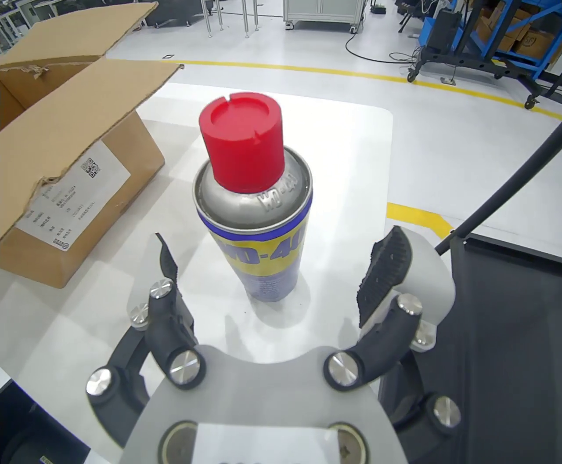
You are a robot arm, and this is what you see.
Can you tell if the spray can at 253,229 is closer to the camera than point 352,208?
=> Yes.
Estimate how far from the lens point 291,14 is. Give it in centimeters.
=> About 243.1 cm.
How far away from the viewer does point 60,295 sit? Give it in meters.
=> About 0.250 m.
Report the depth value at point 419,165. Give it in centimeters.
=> About 117.4 cm.
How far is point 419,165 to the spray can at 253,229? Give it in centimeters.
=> About 142.0 cm.
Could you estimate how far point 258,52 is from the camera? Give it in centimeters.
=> About 222.5 cm.
